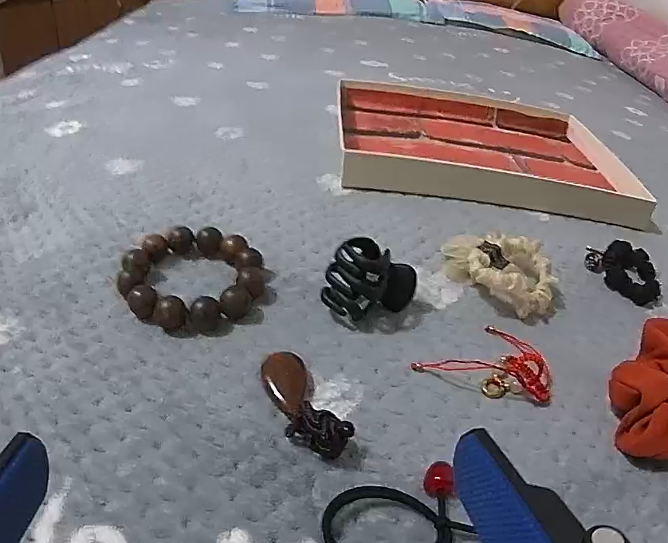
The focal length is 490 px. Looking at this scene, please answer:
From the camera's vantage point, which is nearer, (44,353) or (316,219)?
(44,353)

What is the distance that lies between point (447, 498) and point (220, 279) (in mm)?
188

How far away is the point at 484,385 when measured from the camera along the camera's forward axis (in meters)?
0.254

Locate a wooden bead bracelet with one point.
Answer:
(194, 292)

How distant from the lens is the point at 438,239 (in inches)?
14.49

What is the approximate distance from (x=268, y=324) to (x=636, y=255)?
1.015 ft

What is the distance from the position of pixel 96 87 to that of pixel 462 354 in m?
0.657

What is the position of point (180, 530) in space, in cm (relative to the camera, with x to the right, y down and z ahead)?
(-5.7, 10.1, 16.7)

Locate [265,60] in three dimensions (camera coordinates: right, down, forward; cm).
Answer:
(-10.9, -37.2, 80.6)

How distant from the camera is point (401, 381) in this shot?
254 mm

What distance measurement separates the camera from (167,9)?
137.4cm

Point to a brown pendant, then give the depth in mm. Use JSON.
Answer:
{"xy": [293, 398], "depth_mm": 230}

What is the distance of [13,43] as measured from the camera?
152.2 centimetres

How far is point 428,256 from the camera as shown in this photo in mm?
348

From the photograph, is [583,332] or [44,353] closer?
[44,353]

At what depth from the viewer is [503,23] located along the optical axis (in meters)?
1.454

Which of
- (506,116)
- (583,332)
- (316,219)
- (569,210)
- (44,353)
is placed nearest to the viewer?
(44,353)

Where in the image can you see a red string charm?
[515, 369]

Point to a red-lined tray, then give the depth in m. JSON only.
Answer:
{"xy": [496, 182], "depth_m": 0.411}

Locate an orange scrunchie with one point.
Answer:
(667, 402)

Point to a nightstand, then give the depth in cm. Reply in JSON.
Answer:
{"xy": [69, 7], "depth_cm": 146.4}

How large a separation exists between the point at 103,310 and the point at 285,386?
121 mm

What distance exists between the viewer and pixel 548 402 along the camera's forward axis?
249 millimetres
